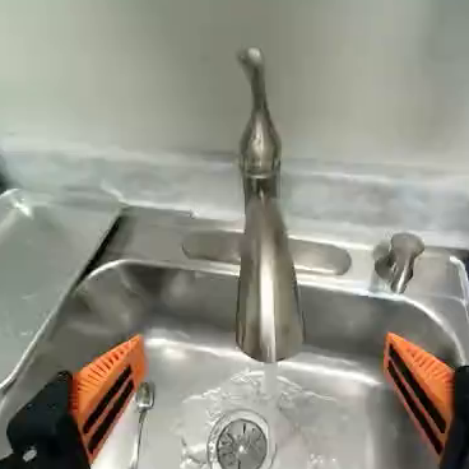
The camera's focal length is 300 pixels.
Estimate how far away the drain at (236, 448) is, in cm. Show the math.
Real size ≈ 10.4 cm
Opposite edges: (209, 448), (272, 448)
Size in the image = 272 - 209 = 63 px
Depth = focal length × real size / size in the image = 300 × 10.4 / 63 = 49.5 cm
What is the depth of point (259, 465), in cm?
48.7
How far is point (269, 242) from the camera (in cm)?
21.8
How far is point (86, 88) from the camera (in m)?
0.407
